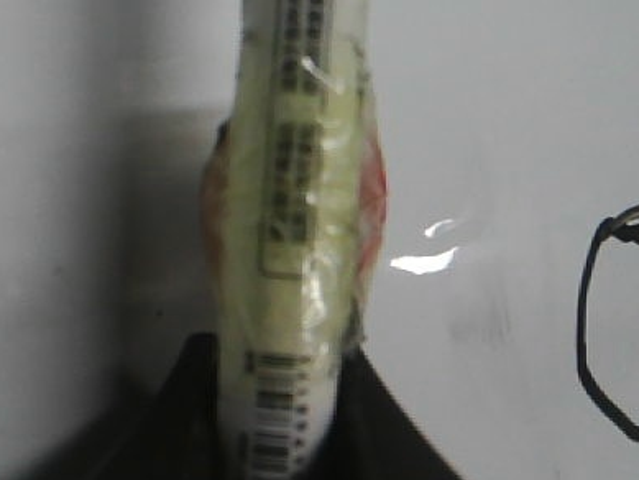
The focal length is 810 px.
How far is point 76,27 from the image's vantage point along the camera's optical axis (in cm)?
10.6

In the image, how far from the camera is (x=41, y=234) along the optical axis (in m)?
0.105

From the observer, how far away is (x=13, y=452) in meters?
0.107

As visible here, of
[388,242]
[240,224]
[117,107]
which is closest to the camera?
[240,224]

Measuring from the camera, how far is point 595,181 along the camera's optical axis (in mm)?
181

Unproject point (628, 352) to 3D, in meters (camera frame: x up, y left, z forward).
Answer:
(-0.025, -0.069, 0.192)

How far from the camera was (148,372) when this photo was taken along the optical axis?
0.388ft

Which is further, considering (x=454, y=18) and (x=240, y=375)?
(x=454, y=18)

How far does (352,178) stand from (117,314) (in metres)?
0.050

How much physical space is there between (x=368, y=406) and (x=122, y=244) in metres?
0.043

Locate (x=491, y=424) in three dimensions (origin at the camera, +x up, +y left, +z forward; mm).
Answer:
(-35, -33, 161)

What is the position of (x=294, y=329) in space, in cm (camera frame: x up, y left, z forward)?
(-0.9, 0.2, 8.0)

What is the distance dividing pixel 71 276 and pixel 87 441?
2.3 cm

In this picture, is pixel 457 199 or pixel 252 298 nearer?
pixel 252 298

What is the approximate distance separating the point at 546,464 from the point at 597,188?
0.193 ft

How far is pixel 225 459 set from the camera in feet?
0.279

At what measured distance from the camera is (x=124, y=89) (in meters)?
0.111

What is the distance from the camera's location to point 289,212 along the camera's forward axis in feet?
0.252

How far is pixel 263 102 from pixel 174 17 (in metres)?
0.047

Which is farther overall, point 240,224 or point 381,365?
point 381,365

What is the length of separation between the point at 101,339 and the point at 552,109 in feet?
0.348

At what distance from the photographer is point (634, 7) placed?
189 mm

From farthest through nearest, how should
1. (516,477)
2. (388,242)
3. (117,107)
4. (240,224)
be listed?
1. (516,477)
2. (388,242)
3. (117,107)
4. (240,224)
